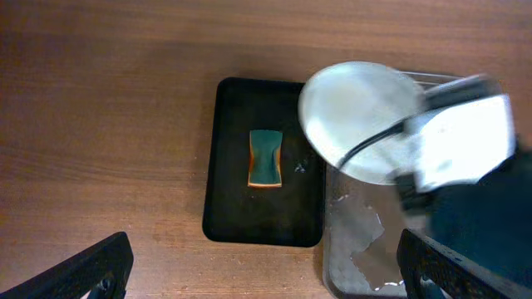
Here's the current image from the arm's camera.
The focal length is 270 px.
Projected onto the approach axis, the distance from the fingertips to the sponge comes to 13.8 inches.
